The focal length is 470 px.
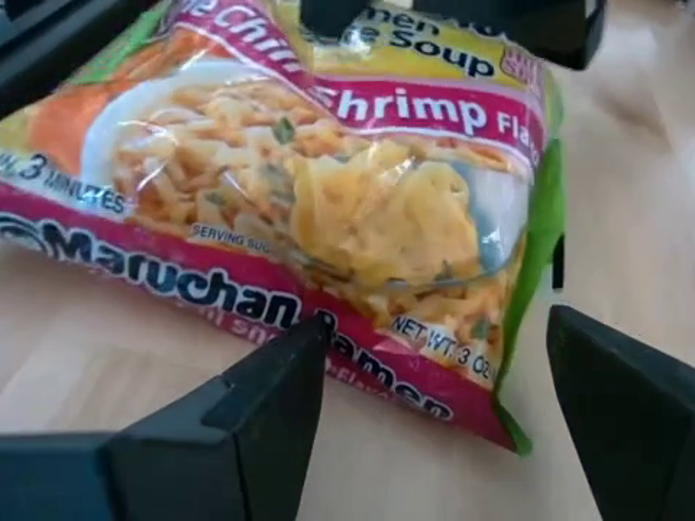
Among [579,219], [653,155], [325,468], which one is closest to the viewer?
[325,468]

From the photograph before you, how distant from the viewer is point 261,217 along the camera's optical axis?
99 mm

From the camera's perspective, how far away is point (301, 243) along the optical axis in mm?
97

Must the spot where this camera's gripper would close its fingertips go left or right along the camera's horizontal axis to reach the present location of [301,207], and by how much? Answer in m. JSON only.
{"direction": "left", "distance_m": 0.028}

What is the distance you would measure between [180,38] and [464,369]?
0.107 meters

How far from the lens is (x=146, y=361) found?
0.337 ft

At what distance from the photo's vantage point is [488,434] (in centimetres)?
9.7

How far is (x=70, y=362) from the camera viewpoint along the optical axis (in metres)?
0.101

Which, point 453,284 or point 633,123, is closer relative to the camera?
point 453,284

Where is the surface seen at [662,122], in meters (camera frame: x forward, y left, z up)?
(0.211, -0.150, 0.066)

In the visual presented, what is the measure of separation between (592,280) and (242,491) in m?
0.121

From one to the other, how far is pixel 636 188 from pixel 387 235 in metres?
0.133

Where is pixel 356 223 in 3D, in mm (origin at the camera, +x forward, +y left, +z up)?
(96, -2, 8)

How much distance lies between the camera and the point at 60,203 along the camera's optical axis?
0.336 feet

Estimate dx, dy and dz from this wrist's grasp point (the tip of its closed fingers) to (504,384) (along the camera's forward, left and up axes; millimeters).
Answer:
(5, -20, -12)

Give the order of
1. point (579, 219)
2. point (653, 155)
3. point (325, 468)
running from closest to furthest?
point (325, 468) < point (579, 219) < point (653, 155)

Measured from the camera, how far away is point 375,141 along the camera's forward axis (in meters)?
0.105

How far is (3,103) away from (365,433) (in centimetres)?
14.3

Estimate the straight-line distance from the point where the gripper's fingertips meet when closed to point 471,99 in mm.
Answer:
59

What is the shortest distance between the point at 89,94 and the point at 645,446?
134 mm

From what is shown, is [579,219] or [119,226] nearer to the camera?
[119,226]

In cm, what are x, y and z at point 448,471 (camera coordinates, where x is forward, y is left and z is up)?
(9.8, -2.2, -4.5)

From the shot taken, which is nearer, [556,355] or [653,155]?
[556,355]

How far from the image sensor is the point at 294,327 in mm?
98

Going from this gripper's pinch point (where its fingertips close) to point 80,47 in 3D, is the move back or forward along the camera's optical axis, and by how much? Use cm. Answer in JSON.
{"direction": "forward", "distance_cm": 6.3}

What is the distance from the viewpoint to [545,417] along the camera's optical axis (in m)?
0.109

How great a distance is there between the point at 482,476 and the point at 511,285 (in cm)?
4.2
